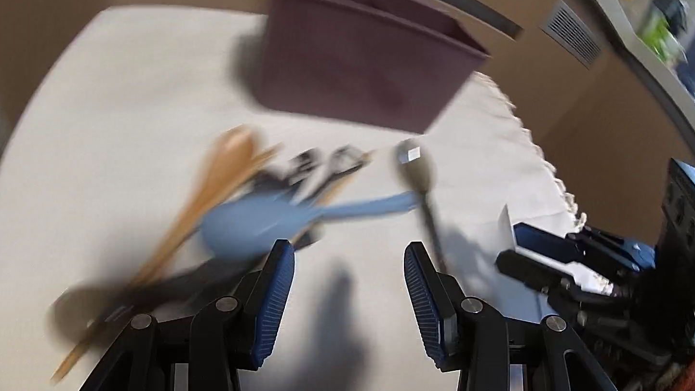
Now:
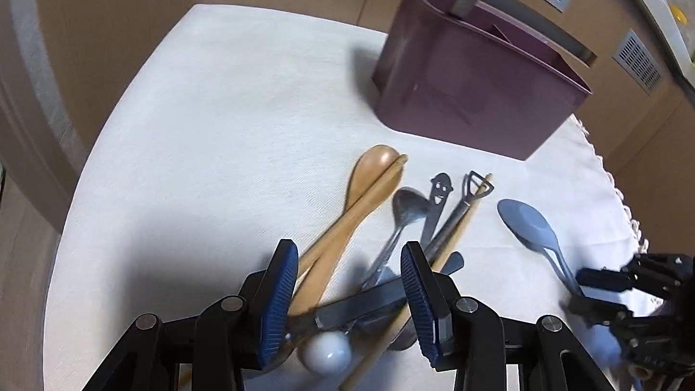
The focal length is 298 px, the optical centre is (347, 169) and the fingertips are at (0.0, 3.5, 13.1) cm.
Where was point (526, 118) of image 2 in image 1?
[416, 88]
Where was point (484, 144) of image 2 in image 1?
[371, 119]
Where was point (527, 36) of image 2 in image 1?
[419, 7]
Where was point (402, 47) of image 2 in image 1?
[270, 29]
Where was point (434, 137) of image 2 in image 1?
[316, 115]
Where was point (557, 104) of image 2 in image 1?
[451, 72]
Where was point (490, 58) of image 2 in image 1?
[366, 31]
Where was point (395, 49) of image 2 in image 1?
[267, 32]
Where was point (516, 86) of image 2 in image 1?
[400, 57]
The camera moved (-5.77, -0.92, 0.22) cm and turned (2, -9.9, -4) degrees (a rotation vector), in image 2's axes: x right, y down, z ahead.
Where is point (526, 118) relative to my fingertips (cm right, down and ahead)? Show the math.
In image 1: (416, 88)
Lens distortion: too large to triangulate
Estimated depth ≈ 22.3 cm
Right of the camera ≈ 15.6 cm
Down from the camera ≈ -4.4 cm
From the fingertips = (right, down, depth) − fingertips = (15.6, -4.4, 22.3) − (0.0, 3.5, 13.1) = (15.6, -7.9, 9.2) cm
Between the fingers? no
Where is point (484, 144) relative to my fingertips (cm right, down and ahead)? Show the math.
In image 1: (371, 119)
Lens distortion: too large to triangulate
Estimated depth ≈ 25.0 cm
Right of the camera ≈ 12.4 cm
Down from the camera ≈ -2.2 cm
From the fingertips = (right, down, depth) − fingertips = (12.4, -2.2, 25.0) − (0.0, 3.5, 13.1) = (12.4, -5.7, 11.9) cm
Between the fingers? no
